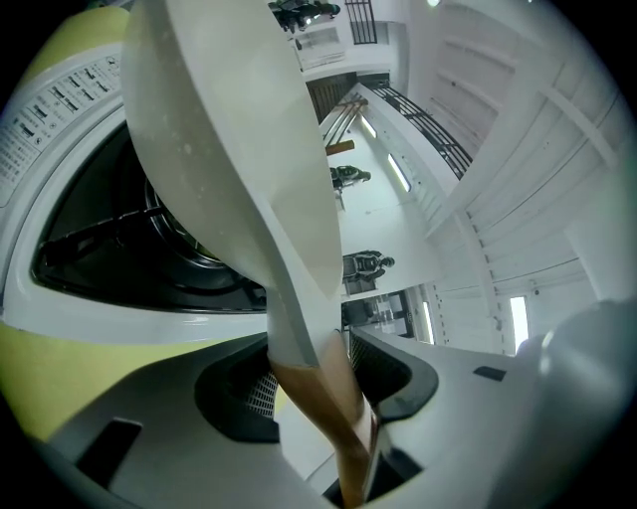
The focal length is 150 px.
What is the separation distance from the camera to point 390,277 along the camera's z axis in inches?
116.99

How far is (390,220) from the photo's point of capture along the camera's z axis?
318.3 centimetres

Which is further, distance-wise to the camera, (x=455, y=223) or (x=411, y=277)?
(x=411, y=277)

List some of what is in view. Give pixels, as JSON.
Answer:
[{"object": "pan", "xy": [230, 149]}, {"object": "stove", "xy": [60, 149]}]

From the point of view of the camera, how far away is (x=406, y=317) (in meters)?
4.691

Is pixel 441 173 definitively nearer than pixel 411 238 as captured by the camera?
Yes

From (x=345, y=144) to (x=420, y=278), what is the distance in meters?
3.142

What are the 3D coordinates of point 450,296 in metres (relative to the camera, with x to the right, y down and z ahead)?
(2.786, 0.831, 2.507)

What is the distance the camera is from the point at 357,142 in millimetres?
3746

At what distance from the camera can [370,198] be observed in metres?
3.382

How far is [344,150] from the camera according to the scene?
2616mm

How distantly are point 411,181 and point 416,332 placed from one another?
4.582m

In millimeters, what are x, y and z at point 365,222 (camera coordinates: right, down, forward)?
(1105, -802, 3308)

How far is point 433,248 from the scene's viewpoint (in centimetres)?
283.5

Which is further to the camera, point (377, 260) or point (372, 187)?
point (372, 187)

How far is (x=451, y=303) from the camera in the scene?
98.08 inches

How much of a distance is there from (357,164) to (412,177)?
1471mm

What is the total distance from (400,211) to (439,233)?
1017 mm
